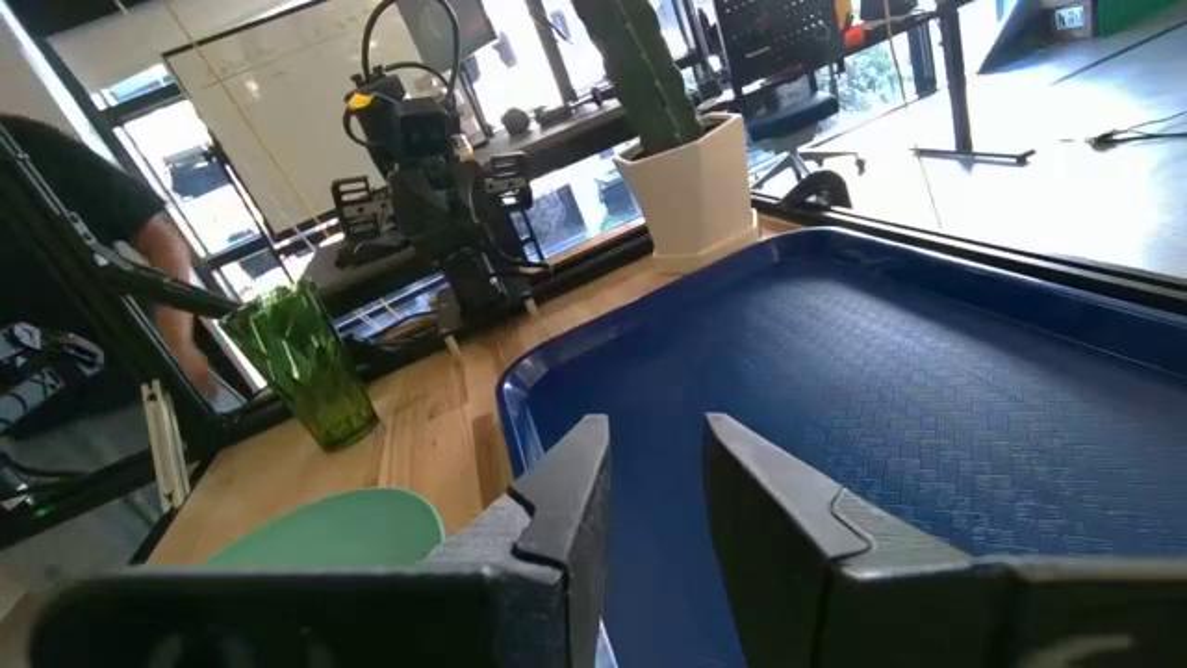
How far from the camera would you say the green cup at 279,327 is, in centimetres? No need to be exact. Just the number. 56
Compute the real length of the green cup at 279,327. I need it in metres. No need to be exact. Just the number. 0.17
